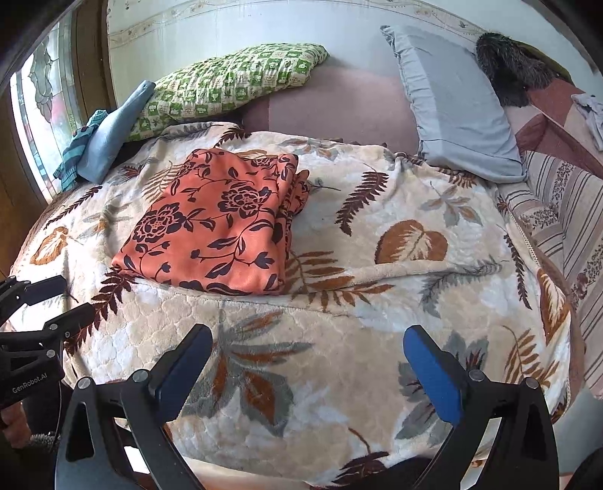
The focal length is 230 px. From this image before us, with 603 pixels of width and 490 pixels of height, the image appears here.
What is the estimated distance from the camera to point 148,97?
0.471 meters

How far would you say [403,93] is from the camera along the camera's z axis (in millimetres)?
524

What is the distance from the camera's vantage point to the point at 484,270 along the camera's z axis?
31.0cm

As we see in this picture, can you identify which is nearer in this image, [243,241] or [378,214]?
[243,241]

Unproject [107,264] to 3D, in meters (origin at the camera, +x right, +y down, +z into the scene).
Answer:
(-0.291, 0.024, 0.260)

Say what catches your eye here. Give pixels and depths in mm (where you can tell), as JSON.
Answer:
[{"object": "cream leaf-print blanket", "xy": [340, 340], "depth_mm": 234}, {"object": "green-checked pillow", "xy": [234, 82], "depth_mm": 491}, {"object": "striped fabric", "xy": [567, 211]}]

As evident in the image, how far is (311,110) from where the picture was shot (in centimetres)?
58.4

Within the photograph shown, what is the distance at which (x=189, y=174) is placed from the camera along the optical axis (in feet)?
1.103

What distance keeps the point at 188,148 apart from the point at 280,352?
53.9 cm

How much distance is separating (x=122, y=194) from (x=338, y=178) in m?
0.463

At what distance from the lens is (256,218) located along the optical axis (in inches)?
10.79

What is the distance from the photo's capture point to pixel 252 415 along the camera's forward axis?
177mm

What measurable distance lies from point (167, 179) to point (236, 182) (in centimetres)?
20.7

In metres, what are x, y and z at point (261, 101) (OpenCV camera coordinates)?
(-0.117, -0.419, 0.585)

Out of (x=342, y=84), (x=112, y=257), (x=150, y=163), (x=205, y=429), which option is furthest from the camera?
(x=342, y=84)

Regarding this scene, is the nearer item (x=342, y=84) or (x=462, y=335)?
(x=462, y=335)

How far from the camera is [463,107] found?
16.04 inches

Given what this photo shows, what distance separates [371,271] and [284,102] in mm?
547
